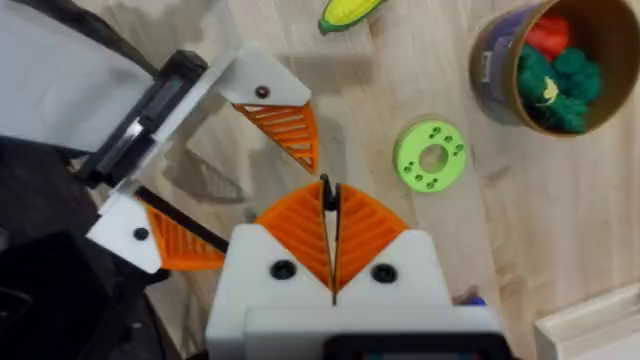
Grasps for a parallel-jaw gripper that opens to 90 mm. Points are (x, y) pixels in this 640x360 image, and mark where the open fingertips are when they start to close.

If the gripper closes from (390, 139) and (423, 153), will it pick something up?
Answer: Yes

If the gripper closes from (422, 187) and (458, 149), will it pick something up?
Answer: No

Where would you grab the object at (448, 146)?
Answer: [[403, 190], [425, 155]]

